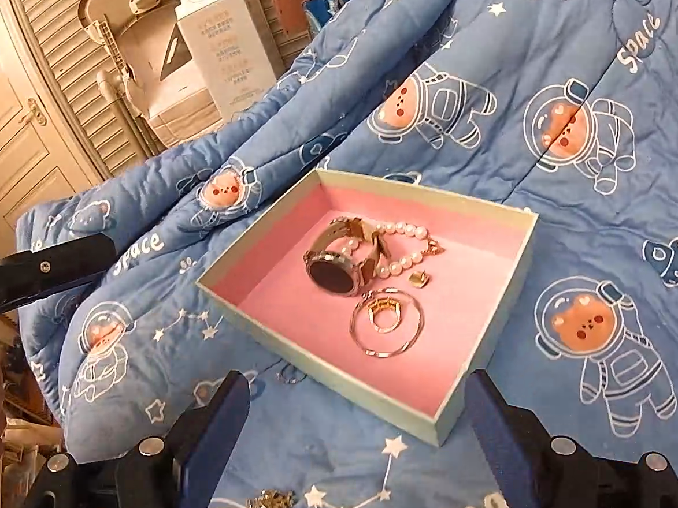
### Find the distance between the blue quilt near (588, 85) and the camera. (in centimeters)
20.9 cm

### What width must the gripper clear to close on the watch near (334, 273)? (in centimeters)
6.4 cm

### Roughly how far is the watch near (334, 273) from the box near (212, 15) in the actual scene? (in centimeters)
48.8 cm

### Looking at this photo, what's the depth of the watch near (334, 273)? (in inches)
9.8 in

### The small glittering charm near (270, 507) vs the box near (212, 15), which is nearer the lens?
the small glittering charm

